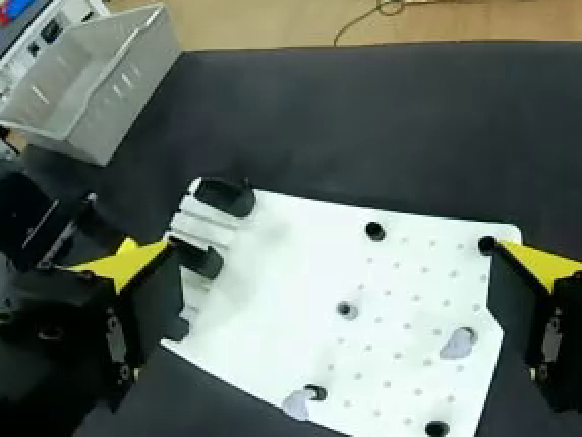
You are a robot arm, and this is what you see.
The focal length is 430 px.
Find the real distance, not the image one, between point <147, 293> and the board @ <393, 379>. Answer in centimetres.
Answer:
19.8 cm
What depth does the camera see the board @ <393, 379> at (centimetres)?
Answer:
25.2 cm
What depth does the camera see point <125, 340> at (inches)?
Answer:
3.4 in
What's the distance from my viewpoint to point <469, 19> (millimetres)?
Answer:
1373 mm
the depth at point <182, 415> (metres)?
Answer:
0.311 m
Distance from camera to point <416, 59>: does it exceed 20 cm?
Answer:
yep
